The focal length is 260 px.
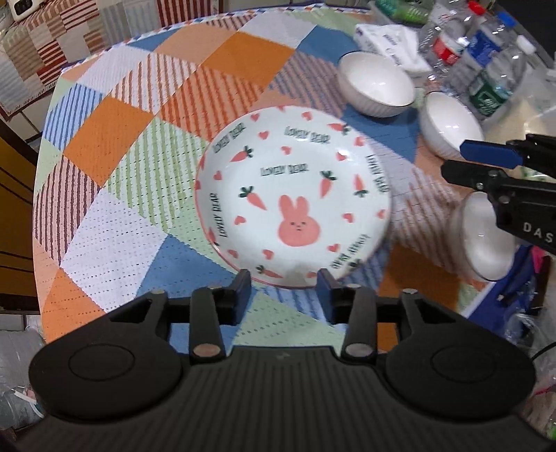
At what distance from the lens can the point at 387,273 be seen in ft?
0.927

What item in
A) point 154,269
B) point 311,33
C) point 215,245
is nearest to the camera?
point 215,245

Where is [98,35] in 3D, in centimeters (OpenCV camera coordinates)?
(-85.6, -83.7, 75.6)

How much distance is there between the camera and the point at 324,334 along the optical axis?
0.254m

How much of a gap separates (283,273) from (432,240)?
209mm

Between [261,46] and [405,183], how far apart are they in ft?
1.095

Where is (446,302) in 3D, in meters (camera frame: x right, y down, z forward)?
(0.215, 0.115, 0.275)

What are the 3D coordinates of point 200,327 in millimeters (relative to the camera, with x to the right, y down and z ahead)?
(-25, 35, 72)

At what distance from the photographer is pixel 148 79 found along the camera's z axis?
345 millimetres

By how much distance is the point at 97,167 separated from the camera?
288mm

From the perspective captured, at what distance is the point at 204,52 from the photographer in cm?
37.5

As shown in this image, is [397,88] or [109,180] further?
[397,88]

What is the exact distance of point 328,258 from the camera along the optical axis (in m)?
0.251

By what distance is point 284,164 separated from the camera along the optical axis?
28.7 centimetres

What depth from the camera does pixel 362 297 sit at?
0.307 ft

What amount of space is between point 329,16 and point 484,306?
63.1 centimetres

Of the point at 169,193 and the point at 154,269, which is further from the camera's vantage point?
the point at 169,193

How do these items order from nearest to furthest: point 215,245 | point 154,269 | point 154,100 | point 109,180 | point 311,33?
1. point 215,245
2. point 154,269
3. point 109,180
4. point 154,100
5. point 311,33

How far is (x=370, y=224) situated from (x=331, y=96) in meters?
0.218

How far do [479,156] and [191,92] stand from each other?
0.373 meters

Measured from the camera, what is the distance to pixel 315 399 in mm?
43

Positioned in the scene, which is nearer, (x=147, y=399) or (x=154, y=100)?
(x=147, y=399)

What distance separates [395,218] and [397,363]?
11.13 inches
